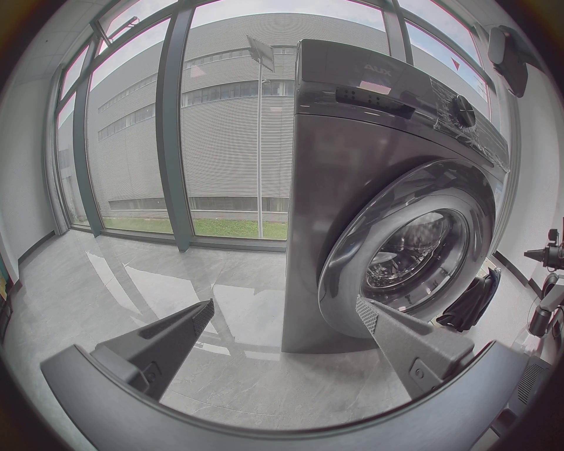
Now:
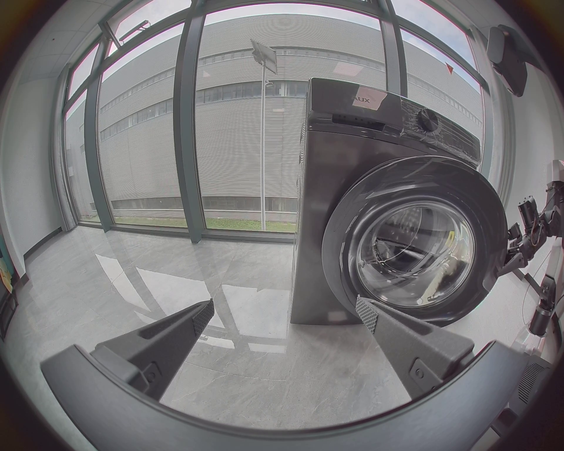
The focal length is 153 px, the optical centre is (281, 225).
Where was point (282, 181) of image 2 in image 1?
[279, 182]
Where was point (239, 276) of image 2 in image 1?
[227, 292]
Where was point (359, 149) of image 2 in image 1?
[377, 145]
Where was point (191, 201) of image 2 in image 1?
[176, 207]
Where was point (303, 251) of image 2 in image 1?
[292, 285]
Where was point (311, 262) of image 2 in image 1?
[304, 298]
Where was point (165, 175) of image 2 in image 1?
[151, 178]
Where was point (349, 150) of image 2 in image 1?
[362, 145]
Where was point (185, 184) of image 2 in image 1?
[170, 189]
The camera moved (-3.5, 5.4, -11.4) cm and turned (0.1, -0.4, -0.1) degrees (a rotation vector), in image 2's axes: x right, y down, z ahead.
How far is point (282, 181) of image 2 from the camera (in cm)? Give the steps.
Match in image 1: (279, 182)
Lens distortion: small
With the camera's turn undone = (279, 182) rotated by (-0.1, 0.4, 0.1) degrees = (280, 182)
Shift in x = 280 - 282 = -2 px, too small to triangulate
Estimated depth ≈ 108.5 cm
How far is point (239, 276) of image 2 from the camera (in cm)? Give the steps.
Match in image 1: (227, 292)
Lens distortion: too large to triangulate
Estimated depth ≈ 86.9 cm
